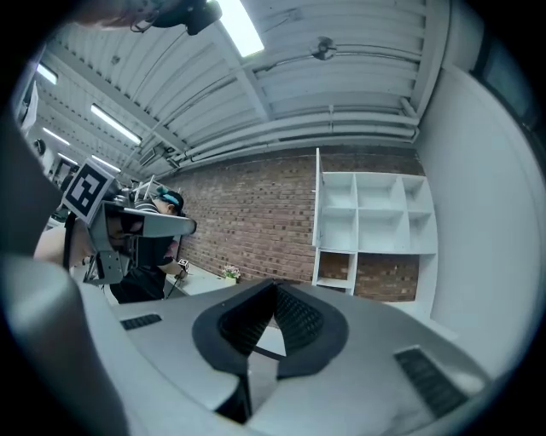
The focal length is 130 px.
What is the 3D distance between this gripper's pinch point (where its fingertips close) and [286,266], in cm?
123.6

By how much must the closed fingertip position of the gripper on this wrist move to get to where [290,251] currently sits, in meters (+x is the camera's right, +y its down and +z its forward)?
(0.176, 0.307, 1.168)

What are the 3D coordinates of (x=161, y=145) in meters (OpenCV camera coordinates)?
(-2.521, -1.605, 2.121)

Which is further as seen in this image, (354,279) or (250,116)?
(250,116)

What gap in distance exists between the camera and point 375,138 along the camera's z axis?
3.609ft

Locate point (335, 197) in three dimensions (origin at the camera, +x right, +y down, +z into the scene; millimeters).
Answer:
(607, -189, 1183)

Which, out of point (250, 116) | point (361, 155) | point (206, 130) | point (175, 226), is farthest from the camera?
point (206, 130)

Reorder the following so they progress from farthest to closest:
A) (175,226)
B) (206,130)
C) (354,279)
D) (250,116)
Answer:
1. (206,130)
2. (250,116)
3. (354,279)
4. (175,226)

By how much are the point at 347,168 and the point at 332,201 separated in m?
0.483

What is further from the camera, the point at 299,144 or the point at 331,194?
the point at 299,144

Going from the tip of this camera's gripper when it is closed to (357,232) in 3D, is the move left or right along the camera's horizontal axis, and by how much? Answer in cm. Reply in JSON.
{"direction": "right", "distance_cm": 60.6}

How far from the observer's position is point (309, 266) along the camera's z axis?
46.14 inches

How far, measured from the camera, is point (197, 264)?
1654 mm

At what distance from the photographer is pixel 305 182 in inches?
55.84

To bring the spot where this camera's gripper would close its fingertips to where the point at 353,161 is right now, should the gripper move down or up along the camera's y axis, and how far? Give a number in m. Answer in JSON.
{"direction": "up", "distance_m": 0.688}

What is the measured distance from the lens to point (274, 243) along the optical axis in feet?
4.449

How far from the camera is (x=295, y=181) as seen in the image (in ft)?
4.818

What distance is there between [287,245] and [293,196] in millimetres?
551

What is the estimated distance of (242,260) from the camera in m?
1.431

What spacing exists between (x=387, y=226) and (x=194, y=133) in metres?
3.064

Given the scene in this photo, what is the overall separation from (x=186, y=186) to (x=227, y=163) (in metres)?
1.077

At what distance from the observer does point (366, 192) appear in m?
1.092

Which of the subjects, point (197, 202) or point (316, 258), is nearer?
point (316, 258)

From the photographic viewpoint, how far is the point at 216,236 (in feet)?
5.442

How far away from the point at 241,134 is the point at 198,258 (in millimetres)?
1810

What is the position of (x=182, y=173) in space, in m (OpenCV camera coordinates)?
(-2.129, -1.003, 2.539)

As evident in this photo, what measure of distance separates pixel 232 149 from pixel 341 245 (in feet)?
6.232
